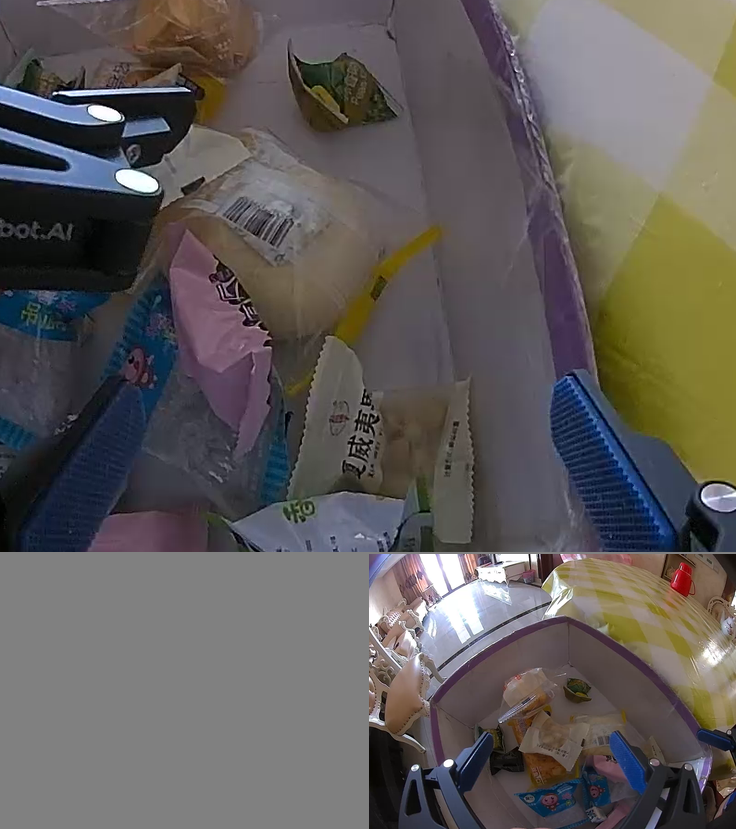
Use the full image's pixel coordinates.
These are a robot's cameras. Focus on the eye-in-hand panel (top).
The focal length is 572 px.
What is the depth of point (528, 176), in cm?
15.1
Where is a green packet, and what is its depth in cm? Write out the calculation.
Location: (339, 84)
Opposite edges: (293, 94), (377, 79)
Apparent size = sqrt((377 - 293)**2 + (94 - 79)**2) = 85 px
Physical size ~ 4.3 cm
Depth = focal length * physical size / apparent size = 572 * 4.3 / 85 = 28.9 cm
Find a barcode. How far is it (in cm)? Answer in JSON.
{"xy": [259, 218], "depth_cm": 20.8}
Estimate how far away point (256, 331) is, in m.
0.182
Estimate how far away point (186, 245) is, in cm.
20.2
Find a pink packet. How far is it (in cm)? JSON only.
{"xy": [218, 347], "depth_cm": 17.9}
